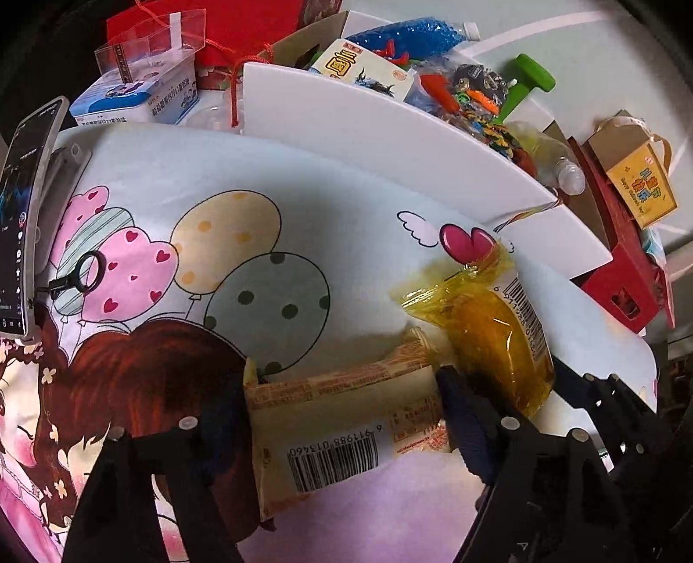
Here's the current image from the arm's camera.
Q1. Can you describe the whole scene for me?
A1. A black gripper is reaching over a table with a cartoon-printed cover, where two wrapped packets lie near its fingers. A white box full of assorted small items sits at the back, with other boxes around it. A phone is propped up on one side.

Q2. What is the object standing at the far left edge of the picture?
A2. It is a smartphone propped upright.

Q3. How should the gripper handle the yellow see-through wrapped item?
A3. It should grip it gently around the middle so that the wrapper doesn't tear and the contents aren't crushed.

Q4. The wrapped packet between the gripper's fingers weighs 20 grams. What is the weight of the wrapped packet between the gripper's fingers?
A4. It weighs 20 grams.

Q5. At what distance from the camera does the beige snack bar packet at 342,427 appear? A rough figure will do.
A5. The beige snack bar packet at 342,427 sits about 8 centimeters away.

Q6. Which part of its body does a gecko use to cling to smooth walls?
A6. A gecko clings to smooth walls with its specialised toe pads.

